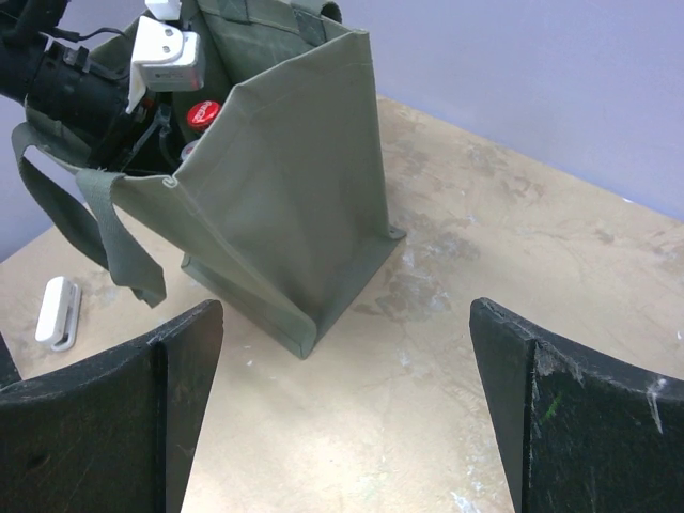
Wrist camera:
Depth of the point at 351,120 from the viewer in m? Just the number.
0.373

Estimate the real-world distance between the point at 65,242 and the point at 150,291. Give it in m. Just the number.
0.468

From this vantage point, how far off is the point at 626,84 in m? Just the number.
0.448

I want to know how far the point at 150,291 is from the camera. Give it in m. Just the number.
0.350

How far off is the point at 419,248 from whoever took this picture in m? Just the number.
0.550

What distance is the point at 620,266 from the camera at in m? Just the number.
0.481

Depth-wise, which is further back, the point at 377,482 or the point at 65,242?
point at 65,242

